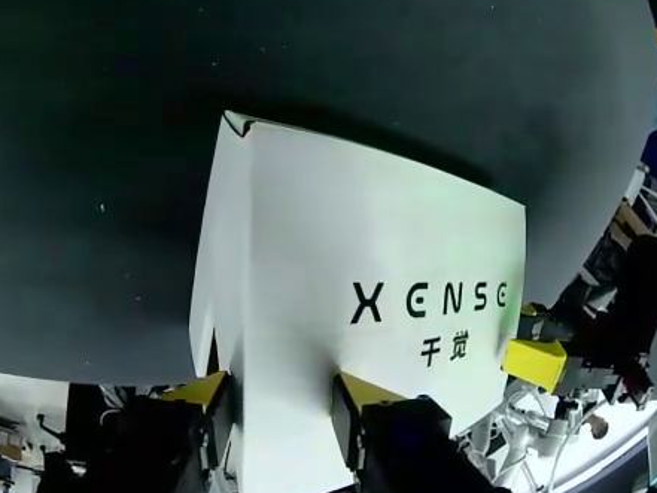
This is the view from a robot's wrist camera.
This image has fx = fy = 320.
[request] Compute the depth of point (461, 283) in camera coordinates.
[reply] Approx. 14.2 cm.
[request] How far does the camera sit from point (537, 131)?
[reply] Approx. 20.5 cm.
[request] From where the camera sits, does the lid @ (356, 298) lie nearer than point (382, 143)?
[reply] Yes.
[request] Next, the distance between point (537, 131) and the lid @ (356, 298).
[reply] Approx. 22.1 cm.
[request] Of point (480, 343) and point (337, 85), which lies nearer to the camera?
[reply] Point (337, 85).
[request] Need depth of point (316, 446) from the camera.
[reply] Approx. 10.2 cm.
[request] Could you work out the distance between point (480, 343) and point (382, 143)?
[reply] Approx. 12.5 cm.
